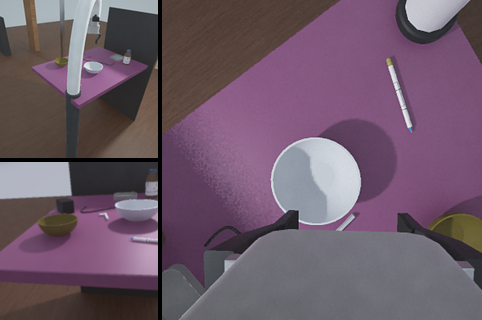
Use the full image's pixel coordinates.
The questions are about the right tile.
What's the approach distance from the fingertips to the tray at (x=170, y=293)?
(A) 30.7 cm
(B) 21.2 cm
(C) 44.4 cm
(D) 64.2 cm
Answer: (B) 21.2 cm
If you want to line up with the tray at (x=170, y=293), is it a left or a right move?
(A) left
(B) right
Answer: (A) left
